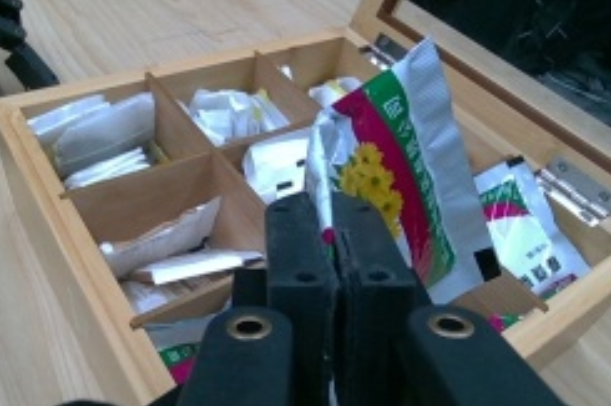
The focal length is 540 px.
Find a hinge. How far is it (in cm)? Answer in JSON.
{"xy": [567, 183], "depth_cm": 27.3}
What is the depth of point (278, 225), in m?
0.10
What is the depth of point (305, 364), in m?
0.08
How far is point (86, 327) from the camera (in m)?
0.21
